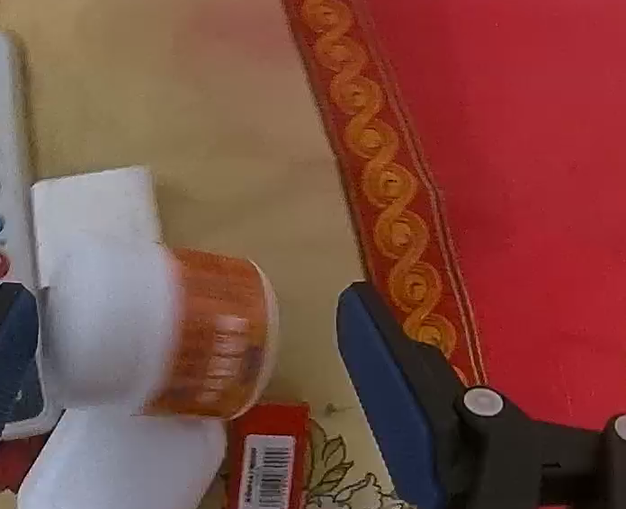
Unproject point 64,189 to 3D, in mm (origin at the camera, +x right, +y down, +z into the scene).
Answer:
(-66, -16, 137)

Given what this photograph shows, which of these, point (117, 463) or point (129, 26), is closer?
point (117, 463)

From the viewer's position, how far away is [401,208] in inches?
6.73

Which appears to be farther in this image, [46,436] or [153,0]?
[153,0]

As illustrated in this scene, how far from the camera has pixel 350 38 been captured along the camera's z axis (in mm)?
181

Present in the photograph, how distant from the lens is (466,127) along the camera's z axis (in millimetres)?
181

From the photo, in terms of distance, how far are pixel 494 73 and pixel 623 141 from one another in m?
0.063

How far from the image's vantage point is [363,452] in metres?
0.154

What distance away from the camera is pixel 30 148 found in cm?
15.4

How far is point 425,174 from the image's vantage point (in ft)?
0.572

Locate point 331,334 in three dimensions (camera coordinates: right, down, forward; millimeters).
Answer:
(6, 23, 160)

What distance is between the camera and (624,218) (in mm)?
187

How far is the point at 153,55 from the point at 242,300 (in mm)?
98

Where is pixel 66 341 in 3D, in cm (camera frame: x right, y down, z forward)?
(-4.7, 1.9, 10.2)

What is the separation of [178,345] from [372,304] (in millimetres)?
38

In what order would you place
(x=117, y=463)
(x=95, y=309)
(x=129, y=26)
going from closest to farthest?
(x=95, y=309), (x=117, y=463), (x=129, y=26)

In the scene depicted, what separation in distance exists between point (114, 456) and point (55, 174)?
86 millimetres

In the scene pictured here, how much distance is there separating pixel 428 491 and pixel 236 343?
5.2 centimetres

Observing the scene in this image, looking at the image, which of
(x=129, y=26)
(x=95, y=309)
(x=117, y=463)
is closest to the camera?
(x=95, y=309)

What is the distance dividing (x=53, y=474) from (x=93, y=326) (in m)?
0.053

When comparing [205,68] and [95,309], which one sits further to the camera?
[205,68]

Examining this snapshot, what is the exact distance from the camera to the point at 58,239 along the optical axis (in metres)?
0.135

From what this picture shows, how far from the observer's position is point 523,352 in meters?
0.169
